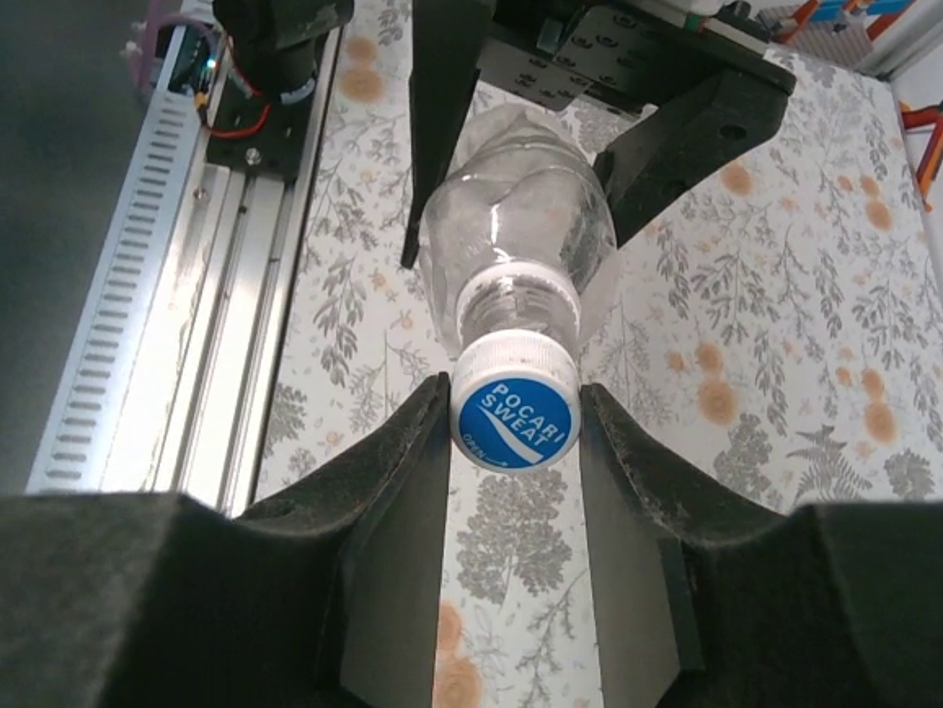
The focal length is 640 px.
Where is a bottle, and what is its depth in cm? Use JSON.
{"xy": [519, 263], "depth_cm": 16.6}
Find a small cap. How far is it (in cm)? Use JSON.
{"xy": [516, 380], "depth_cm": 13.4}
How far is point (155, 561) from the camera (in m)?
0.035
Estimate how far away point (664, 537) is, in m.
0.064
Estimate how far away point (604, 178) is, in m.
0.242
